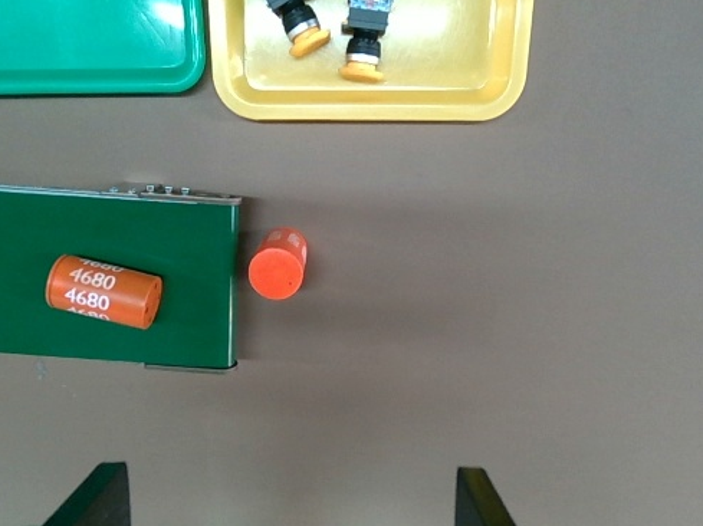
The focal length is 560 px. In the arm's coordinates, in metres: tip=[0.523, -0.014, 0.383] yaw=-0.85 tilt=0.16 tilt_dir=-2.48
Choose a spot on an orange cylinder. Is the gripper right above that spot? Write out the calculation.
Orange cylinder: at (115, 293)
Where the gripper would land: (322, 231)
Offset right in the picture ≈ -0.169 m
Offset up in the picture ≈ -0.032 m
Picture right, in the arm's axes = (cos(yaw), sin(yaw)) = (cos(-0.85), sin(-0.85)) = (0.660, -0.751)
Picture up, in the arm's axes = (-sin(yaw), cos(yaw)) = (0.751, 0.660)
Move = offset right * picture right + offset up * picture up = -0.169 * (0.660, -0.751) + (-0.032) * (0.751, 0.660) = (-0.136, 0.106) m
Target = tip + move = (0.523, -0.014) + (-0.136, 0.106) = (0.387, 0.092) m
Length of the move = sqrt((-0.136)^2 + 0.106^2) = 0.172 m
Lined up (within 0.02 m)? 0.172 >= 0.02, so no
